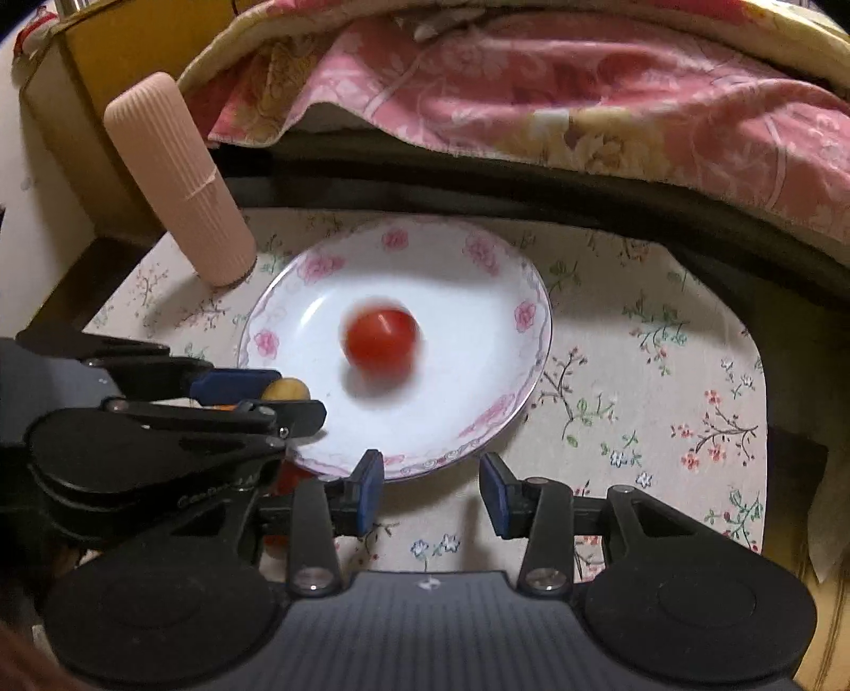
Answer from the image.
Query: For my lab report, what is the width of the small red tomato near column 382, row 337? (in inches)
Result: 1.5
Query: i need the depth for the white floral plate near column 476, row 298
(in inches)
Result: 9.7
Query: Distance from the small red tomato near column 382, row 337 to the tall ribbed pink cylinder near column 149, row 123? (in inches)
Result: 8.4
